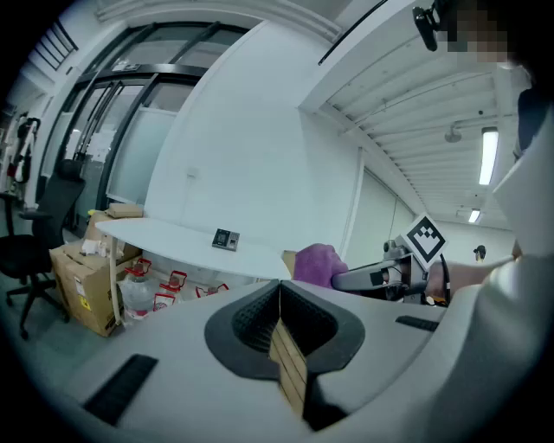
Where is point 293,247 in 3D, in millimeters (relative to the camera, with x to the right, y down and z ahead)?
(182, 306, 1463)

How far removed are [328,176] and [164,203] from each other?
5.995ft

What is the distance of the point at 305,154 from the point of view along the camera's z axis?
1.42m

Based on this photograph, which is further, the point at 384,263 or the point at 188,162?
the point at 188,162

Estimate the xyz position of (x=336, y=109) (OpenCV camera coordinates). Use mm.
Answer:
(812, -1558, 1402)

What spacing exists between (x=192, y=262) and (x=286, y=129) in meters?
1.55

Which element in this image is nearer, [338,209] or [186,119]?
[186,119]

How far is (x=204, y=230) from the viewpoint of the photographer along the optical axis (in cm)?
112.3

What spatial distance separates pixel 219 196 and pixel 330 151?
4.836 feet

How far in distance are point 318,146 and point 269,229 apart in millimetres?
1190

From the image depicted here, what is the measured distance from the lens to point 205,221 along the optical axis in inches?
44.09

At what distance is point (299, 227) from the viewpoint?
4.797ft

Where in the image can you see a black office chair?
(35, 251)

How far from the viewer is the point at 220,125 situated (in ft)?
3.51

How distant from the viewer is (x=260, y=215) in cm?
129.7

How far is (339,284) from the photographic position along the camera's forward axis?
7.80 inches

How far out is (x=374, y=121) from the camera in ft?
4.39
